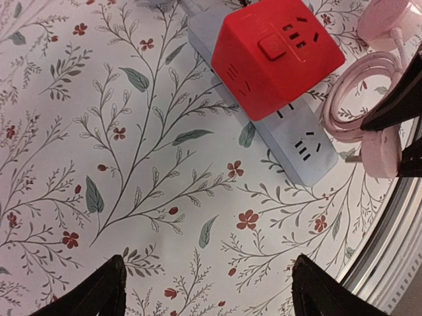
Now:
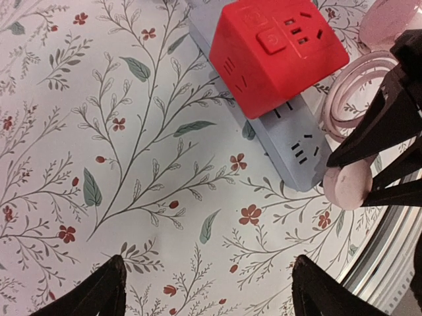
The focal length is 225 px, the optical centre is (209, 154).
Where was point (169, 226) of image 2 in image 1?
[169, 231]
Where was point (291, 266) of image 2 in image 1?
[288, 268]
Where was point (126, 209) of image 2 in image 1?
[128, 215]
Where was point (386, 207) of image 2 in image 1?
[383, 209]
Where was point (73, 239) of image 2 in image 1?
[76, 245]
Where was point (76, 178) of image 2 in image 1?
[78, 186]
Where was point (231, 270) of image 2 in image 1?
[230, 274]
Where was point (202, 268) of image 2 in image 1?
[202, 271]
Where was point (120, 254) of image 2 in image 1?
[122, 257]
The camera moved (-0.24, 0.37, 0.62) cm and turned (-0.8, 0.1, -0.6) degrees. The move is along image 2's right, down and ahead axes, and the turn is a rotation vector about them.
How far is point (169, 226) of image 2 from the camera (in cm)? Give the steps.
In image 1: (169, 231)
Lens distortion: small
With the camera's turn undone = (169, 231) rotated by (0.8, -0.1, 0.6) degrees = (168, 227)
Shift in x = 168 - 169 = -1 px, too small to triangulate
Estimated depth ≈ 17.5 cm
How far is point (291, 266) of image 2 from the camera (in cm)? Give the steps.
In image 1: (288, 268)
Lens distortion: too large to triangulate
Estimated depth ≈ 18.6 cm
